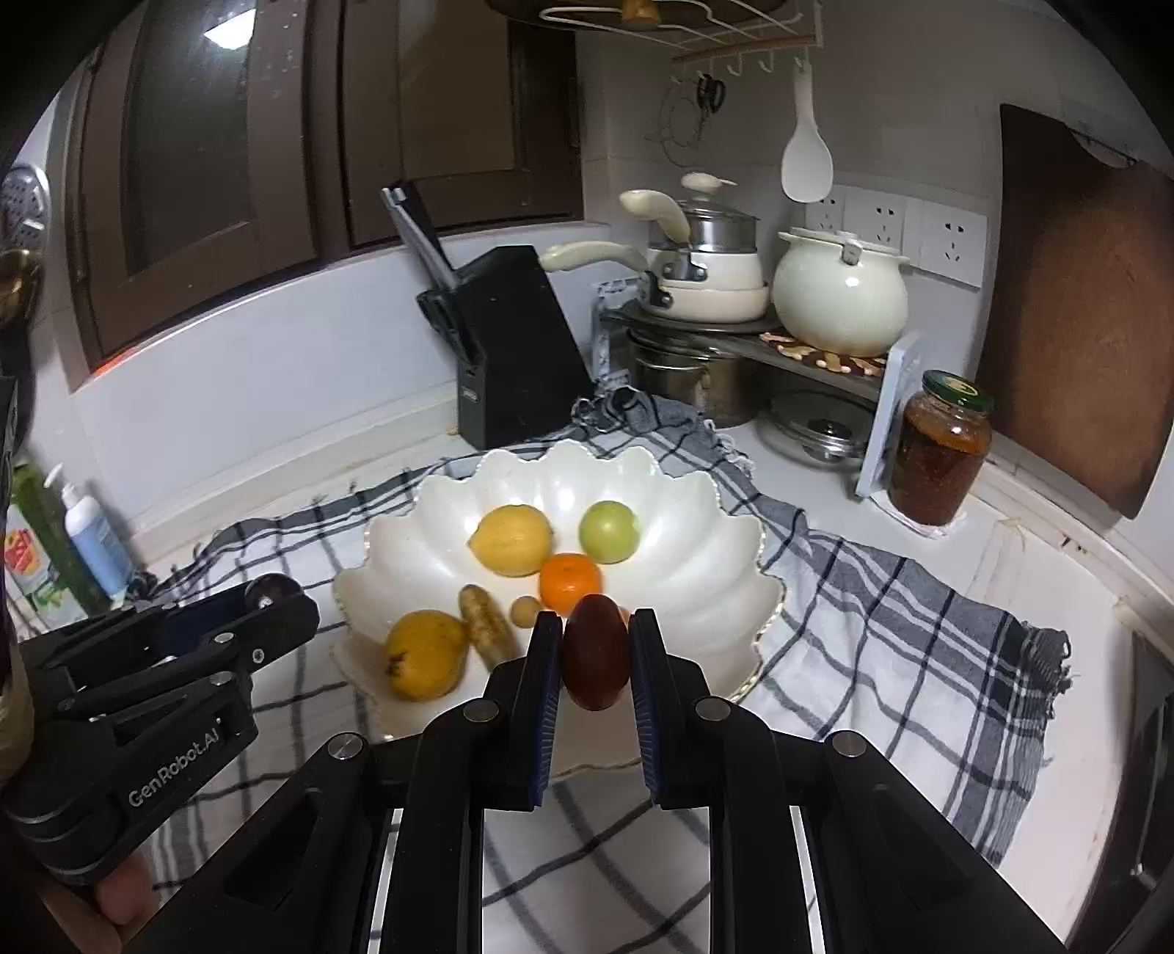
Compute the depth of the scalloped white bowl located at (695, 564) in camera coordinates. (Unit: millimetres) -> ~331 millimetres
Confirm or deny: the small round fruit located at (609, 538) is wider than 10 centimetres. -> nope
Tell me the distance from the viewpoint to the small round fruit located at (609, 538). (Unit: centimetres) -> ~33.8 centimetres
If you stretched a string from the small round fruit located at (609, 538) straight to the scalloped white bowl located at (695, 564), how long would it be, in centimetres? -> ~6.8 centimetres
